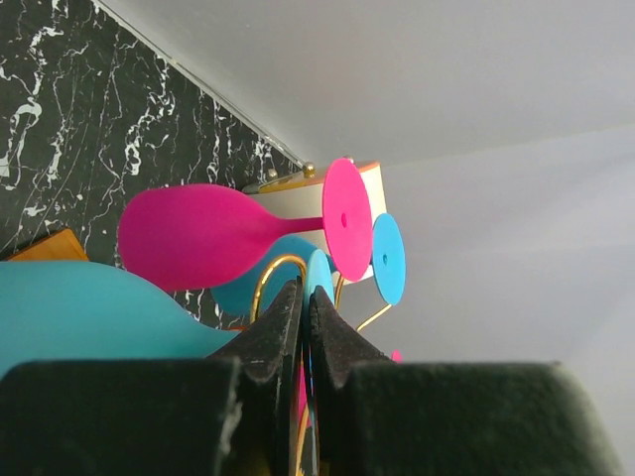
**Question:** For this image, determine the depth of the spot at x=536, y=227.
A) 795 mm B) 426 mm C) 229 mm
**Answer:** A

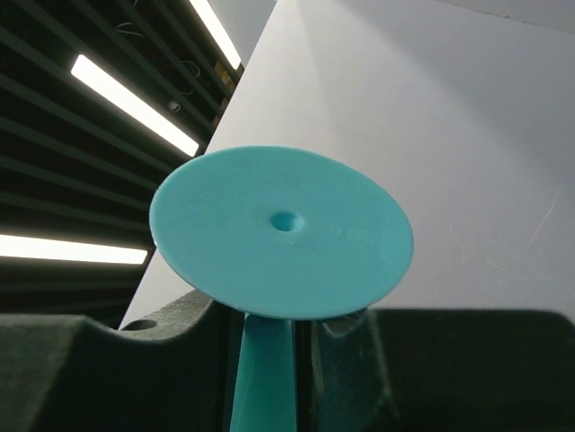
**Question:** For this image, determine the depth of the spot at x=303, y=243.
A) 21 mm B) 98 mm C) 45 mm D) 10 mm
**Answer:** B

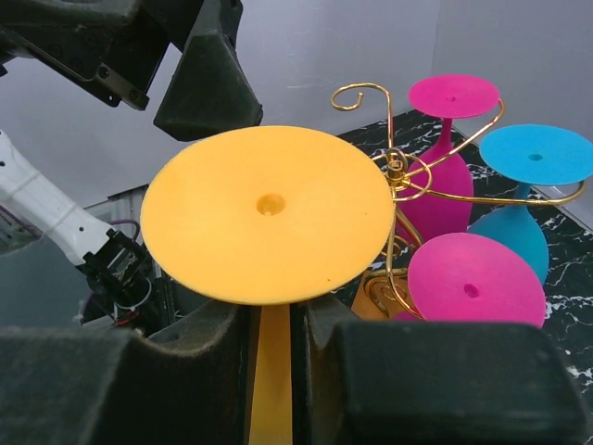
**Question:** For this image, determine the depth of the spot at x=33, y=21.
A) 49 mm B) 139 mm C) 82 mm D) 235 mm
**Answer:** B

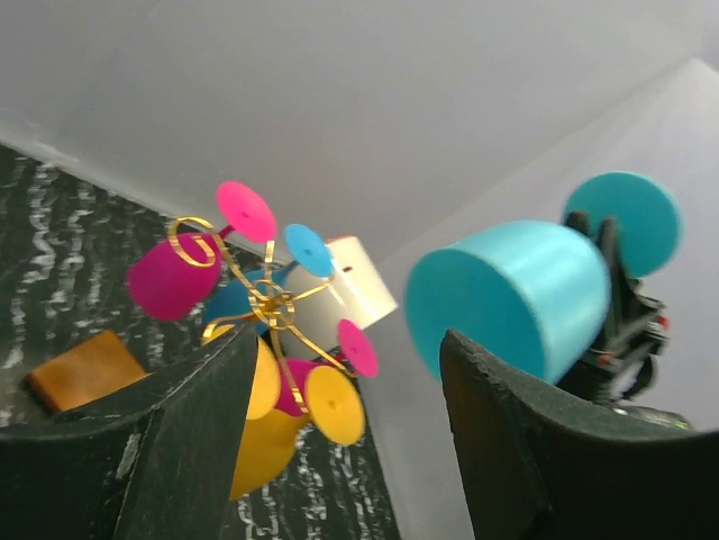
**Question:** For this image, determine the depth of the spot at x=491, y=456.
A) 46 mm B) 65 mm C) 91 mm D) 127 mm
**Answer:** C

